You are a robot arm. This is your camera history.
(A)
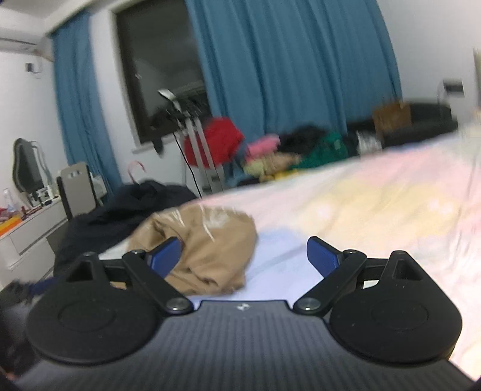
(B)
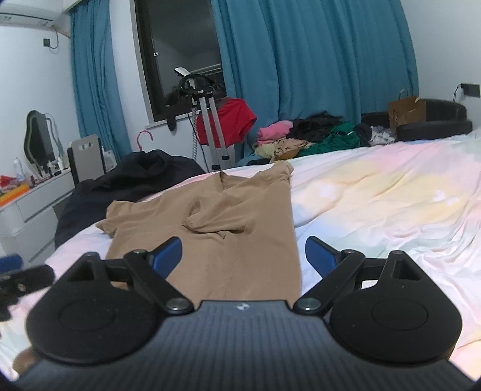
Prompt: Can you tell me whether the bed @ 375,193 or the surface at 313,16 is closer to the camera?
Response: bed @ 375,193

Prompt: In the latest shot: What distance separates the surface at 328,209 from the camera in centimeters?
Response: 41.7

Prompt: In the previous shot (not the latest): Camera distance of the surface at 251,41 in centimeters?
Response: 138.1

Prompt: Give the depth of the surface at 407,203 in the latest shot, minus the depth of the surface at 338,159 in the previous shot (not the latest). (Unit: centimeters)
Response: -79.5

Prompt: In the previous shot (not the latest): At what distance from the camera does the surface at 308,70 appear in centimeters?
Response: 144.3

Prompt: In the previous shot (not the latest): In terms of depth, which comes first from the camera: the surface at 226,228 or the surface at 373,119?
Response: surface at 226,228

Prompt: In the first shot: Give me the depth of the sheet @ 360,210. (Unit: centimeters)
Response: 44.4

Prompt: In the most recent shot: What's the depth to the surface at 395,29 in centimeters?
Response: 116.9

